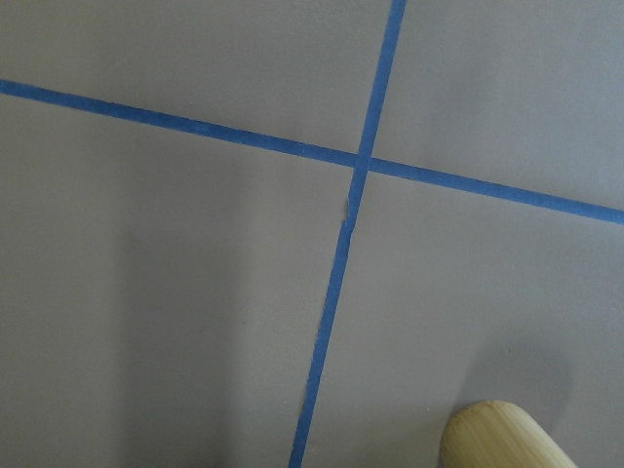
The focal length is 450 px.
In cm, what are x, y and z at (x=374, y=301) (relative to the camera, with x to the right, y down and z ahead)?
(4.7, 5.3, 34.7)

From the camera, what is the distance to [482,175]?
336mm

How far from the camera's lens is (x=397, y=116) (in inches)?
12.97

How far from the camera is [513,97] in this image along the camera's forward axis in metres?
0.329

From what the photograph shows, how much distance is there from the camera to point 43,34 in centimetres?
31.8

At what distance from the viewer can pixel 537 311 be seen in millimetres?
350

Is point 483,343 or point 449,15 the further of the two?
point 483,343

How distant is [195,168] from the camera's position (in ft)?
1.087

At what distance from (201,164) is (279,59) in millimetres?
94

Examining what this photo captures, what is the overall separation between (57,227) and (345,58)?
246 millimetres

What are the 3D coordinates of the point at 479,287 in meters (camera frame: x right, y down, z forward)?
(0.128, 0.042, 0.347)

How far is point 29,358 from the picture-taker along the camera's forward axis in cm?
34.7

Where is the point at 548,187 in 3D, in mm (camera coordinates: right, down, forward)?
(176, -34, 338)

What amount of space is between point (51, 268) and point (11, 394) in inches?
4.24

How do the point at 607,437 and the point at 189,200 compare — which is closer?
the point at 189,200

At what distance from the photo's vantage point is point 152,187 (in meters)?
0.332

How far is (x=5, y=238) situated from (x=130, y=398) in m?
0.153

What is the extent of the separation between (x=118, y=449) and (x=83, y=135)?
24.6 centimetres

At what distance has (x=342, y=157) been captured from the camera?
0.332 meters

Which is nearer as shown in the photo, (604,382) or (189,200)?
(189,200)

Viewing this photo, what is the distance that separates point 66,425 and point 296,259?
0.225 metres
